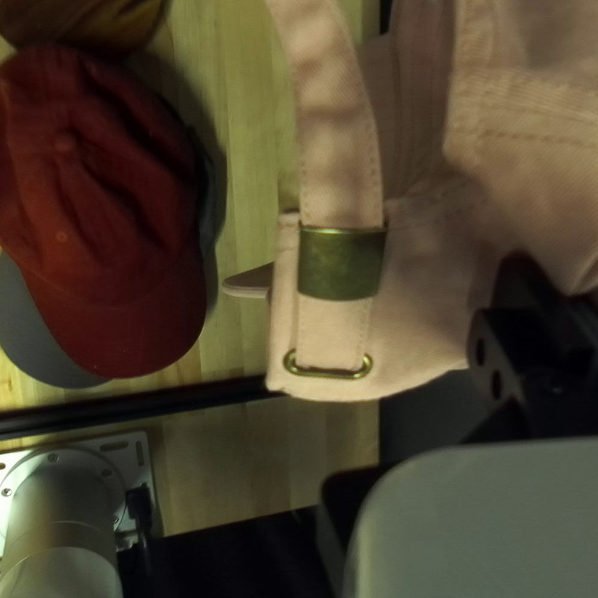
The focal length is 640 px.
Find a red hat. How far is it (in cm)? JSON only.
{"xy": [81, 163], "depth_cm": 44.6}
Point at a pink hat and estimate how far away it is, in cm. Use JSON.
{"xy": [483, 138], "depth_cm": 13.6}
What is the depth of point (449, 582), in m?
0.064
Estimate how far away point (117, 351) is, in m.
0.547
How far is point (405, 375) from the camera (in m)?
0.170
